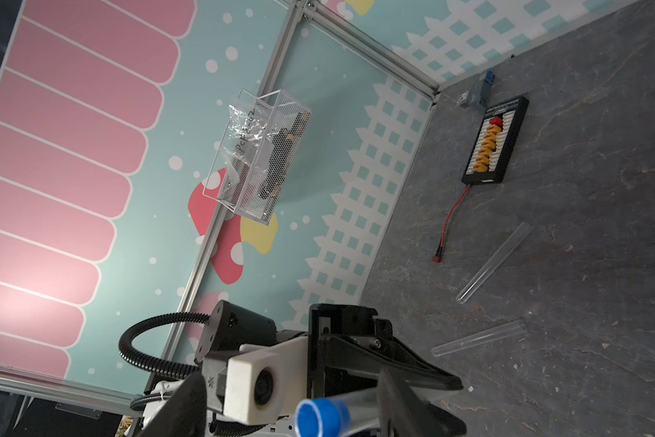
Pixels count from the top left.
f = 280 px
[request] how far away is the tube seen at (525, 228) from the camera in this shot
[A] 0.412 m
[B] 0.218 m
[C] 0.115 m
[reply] A
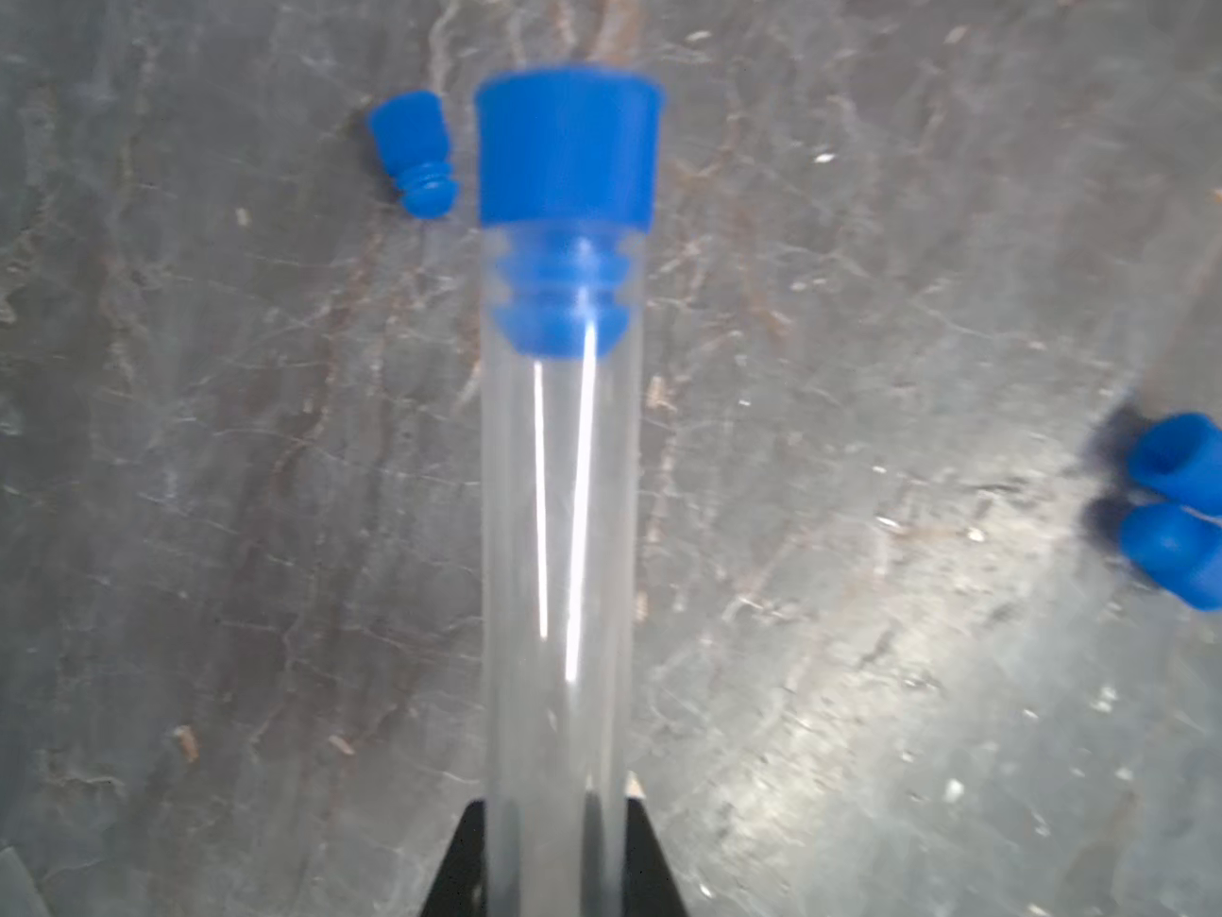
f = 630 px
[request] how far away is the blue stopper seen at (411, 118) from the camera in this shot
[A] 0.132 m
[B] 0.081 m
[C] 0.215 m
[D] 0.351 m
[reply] A
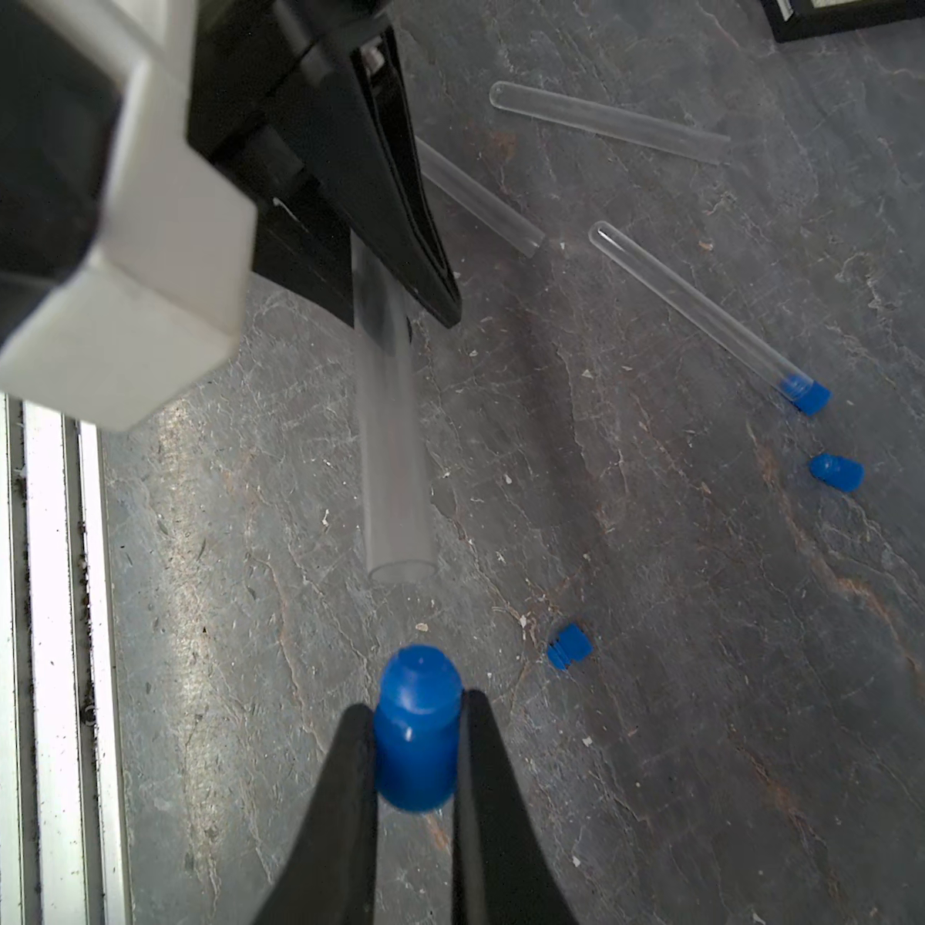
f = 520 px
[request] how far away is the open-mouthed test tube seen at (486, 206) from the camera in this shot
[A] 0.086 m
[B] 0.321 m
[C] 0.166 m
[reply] B
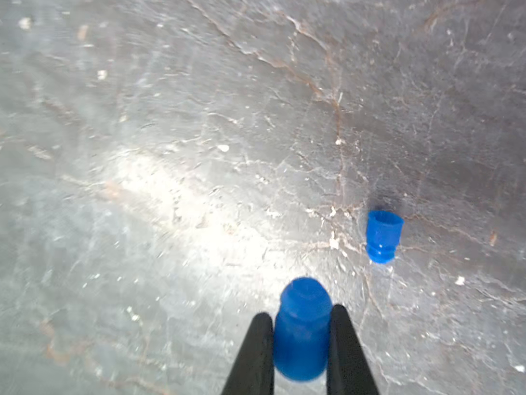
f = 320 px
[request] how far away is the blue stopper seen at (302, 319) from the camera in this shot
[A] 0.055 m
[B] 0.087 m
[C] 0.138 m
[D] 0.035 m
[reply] B
